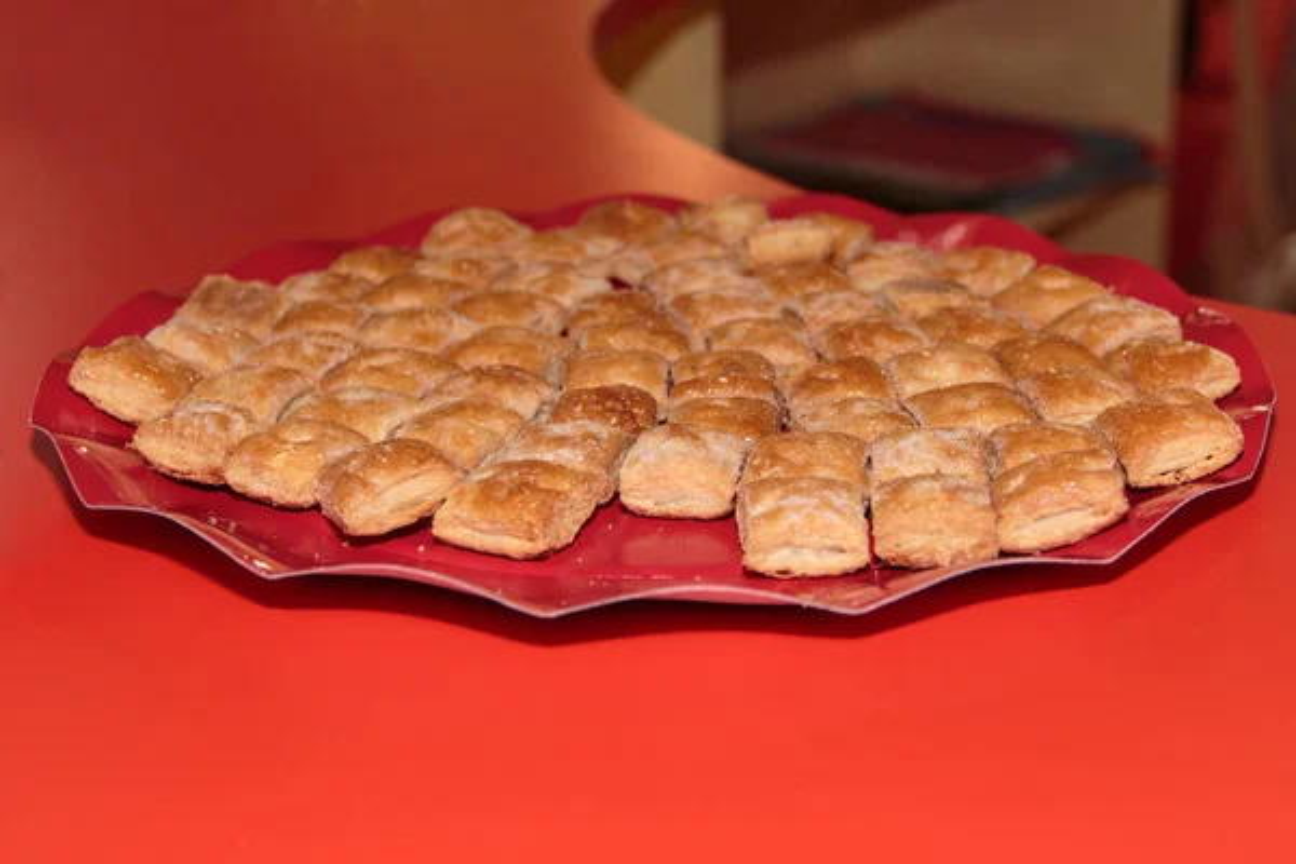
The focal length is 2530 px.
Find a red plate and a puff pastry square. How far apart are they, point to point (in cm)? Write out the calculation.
Red plate: at (612, 532), depth ~ 74.6 cm
Puff pastry square: at (1169, 437), depth ~ 74.8 cm
Offset across the image ~ 16.7 cm
Depth offset = 74.8 - 74.6 = 0.2 cm
Total distance = sqrt(offset across the image**2 + depth offset**2) = sqrt(16.7**2 + 0.2**2) = 16.7 cm
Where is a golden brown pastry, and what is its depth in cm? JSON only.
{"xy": [519, 508], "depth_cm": 72.5}
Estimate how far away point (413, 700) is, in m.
0.673
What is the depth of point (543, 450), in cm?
76.4
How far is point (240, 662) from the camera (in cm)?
69.2
